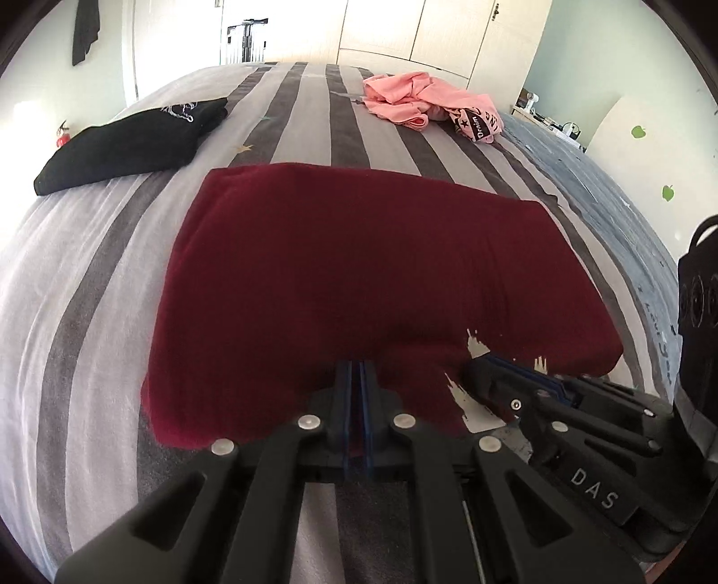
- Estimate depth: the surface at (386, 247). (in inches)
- Depth: 5.5 in.
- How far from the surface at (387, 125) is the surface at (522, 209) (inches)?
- About 9.7 in apart.
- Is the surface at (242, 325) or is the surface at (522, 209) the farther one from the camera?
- The surface at (522, 209) is deeper.
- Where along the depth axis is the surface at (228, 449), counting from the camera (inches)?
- Roughly 2.4 in from the viewpoint.
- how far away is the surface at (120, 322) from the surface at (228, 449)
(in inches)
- About 4.7 in, straight-line.
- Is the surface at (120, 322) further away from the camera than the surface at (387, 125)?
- No
